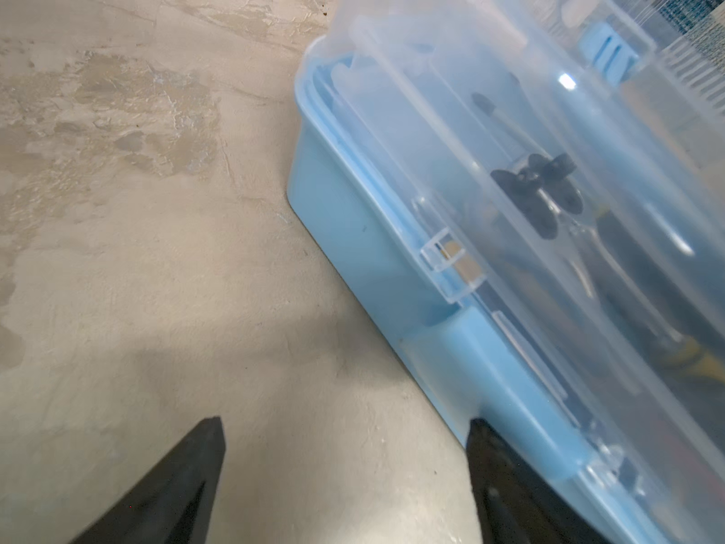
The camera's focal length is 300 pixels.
Measured from the camera, the closer of pixel (554, 95) and the latch seen at (453, 264) is pixel (554, 95).
Measured from the camera, the closer of pixel (239, 491) and pixel (159, 523) is pixel (159, 523).
Measured from the camera, the closer of pixel (489, 172) and pixel (282, 139) is pixel (489, 172).
Measured from the camera, the closer of pixel (33, 53) and pixel (466, 244) is pixel (466, 244).
The vector from pixel (554, 95) to the latch seen at (453, 264) has a length of 52 mm.
